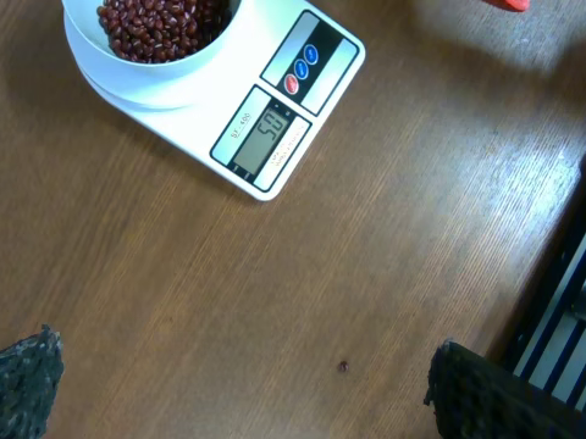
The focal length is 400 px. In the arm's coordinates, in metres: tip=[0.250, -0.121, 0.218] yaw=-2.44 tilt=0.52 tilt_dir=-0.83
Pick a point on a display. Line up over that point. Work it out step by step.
Display: at (269, 129)
Going straight down, the gripper lands at: (257, 280)
Error right in the picture ≈ 0.008 m
Error up in the picture ≈ 0.120 m
Picture right, in the arm's axes = (cos(yaw), sin(yaw)) = (cos(-2.44), sin(-2.44)) = (-0.764, -0.645)
Picture up, in the arm's axes = (-sin(yaw), cos(yaw)) = (0.645, -0.764)
Move = error right · picture right + error up · picture up = 0.008 · (-0.764, -0.645) + 0.120 · (0.645, -0.764) = (0.071, -0.097) m
Target = tip + move = (0.250, -0.121) + (0.071, -0.097) = (0.321, -0.218) m
Length of the move = √(0.071² + (-0.097)²) = 0.120 m
Lined up already (within 0.02 m)? 0.120 ≥ 0.02, so no
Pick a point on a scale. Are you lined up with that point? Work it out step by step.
Scale: at (242, 110)
Going straight down, the gripper lands at: (257, 280)
Error right in the picture ≈ -0.012 m
Error up in the picture ≈ 0.135 m
Picture right, in the arm's axes = (cos(yaw), sin(yaw)) = (cos(-2.44), sin(-2.44)) = (-0.764, -0.645)
Picture up, in the arm's axes = (-sin(yaw), cos(yaw)) = (0.645, -0.764)
Move = error right · picture right + error up · picture up = -0.012 · (-0.764, -0.645) + 0.135 · (0.645, -0.764) = (0.096, -0.095) m
Target = tip + move = (0.250, -0.121) + (0.096, -0.095) = (0.346, -0.216) m
Length of the move = √(0.096² + (-0.095)²) = 0.135 m
Lined up (within 0.02 m)? 0.135 ≥ 0.02, so no
